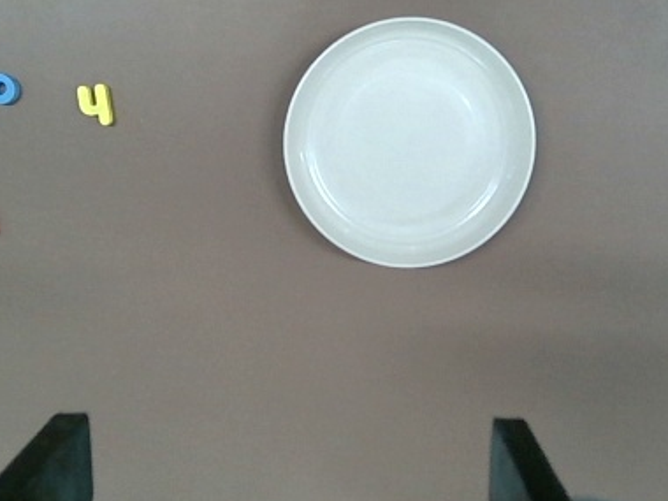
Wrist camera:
Determine the axial distance between the fingertips and the beige plate at pixel (410, 143). No need to be exact.
401 millimetres
Gripper pointing at the beige plate at pixel (410, 143) with under 40 millimetres of offset from its axis? (Y/N)
N
